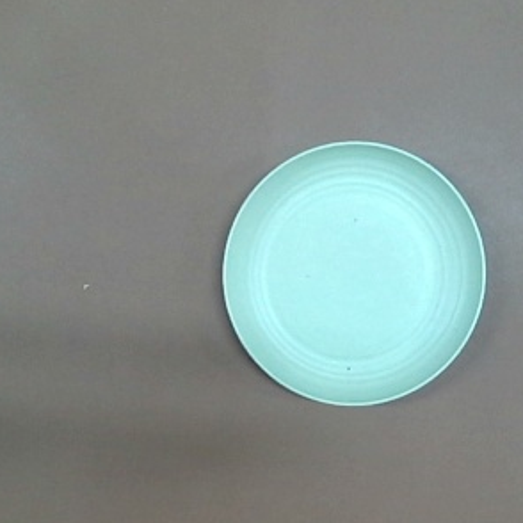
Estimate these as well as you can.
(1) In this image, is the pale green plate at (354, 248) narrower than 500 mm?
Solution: Yep
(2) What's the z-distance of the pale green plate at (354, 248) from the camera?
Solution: Roughly 607 mm
